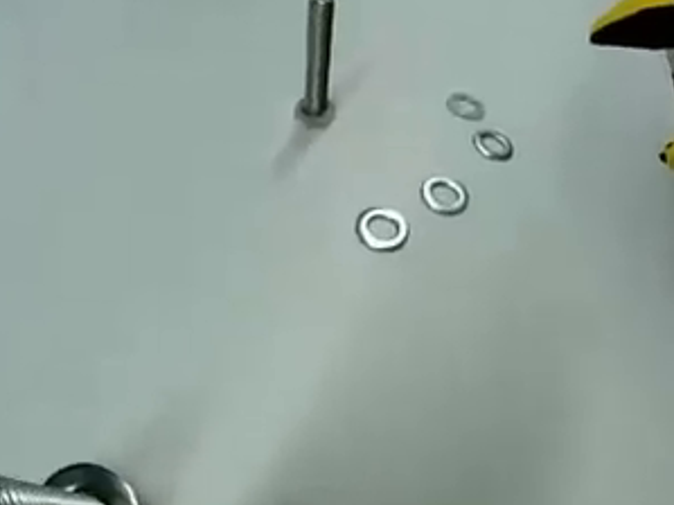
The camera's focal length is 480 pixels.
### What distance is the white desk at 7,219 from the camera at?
roughly 17.0 cm

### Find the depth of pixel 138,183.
roughly 18.2 cm

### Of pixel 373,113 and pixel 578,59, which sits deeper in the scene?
pixel 578,59

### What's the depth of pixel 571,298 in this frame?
roughly 16.9 cm

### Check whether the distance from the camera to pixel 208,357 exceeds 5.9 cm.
yes

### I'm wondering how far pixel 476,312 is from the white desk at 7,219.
roughly 19.2 cm

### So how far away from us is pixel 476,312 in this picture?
roughly 16.1 cm

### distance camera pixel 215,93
roughly 21.4 cm

